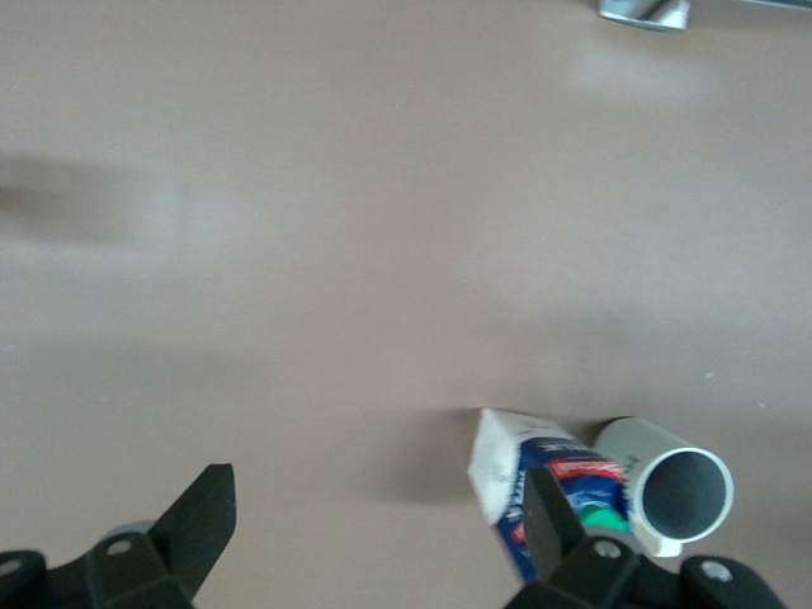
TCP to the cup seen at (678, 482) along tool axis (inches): 11.6
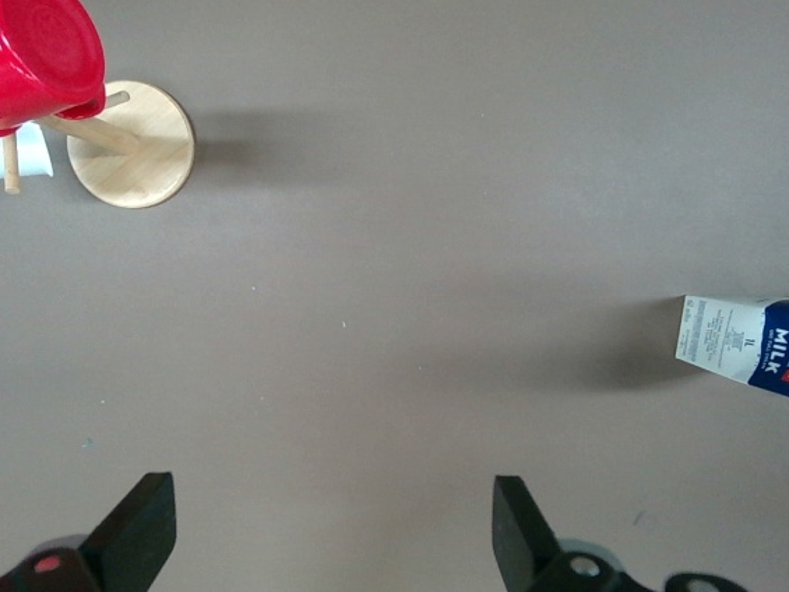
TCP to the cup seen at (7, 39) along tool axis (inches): 4.0
